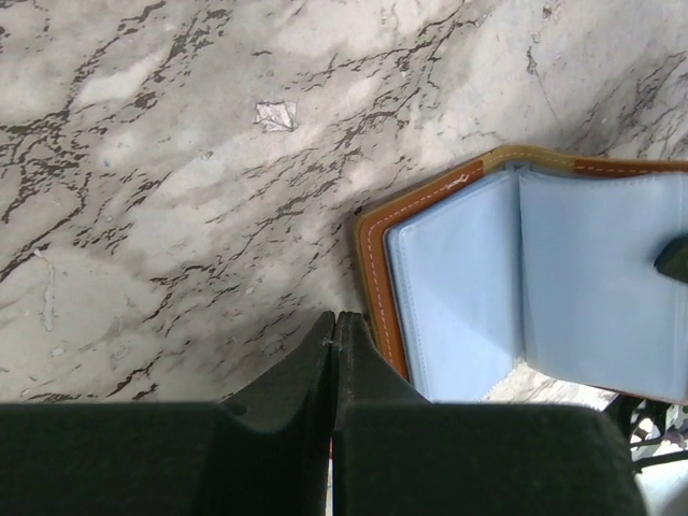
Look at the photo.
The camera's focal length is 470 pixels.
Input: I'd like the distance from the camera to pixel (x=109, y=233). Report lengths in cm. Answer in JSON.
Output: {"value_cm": 11.2}
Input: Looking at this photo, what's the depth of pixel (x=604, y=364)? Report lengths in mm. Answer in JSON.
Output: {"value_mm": 180}
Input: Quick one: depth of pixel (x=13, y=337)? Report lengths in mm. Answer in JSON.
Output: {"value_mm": 109}
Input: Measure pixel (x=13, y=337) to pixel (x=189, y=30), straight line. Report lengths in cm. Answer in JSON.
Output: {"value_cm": 8.1}
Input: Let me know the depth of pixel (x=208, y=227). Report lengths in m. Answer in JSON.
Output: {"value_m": 0.124}
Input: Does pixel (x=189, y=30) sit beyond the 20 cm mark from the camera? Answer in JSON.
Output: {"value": false}
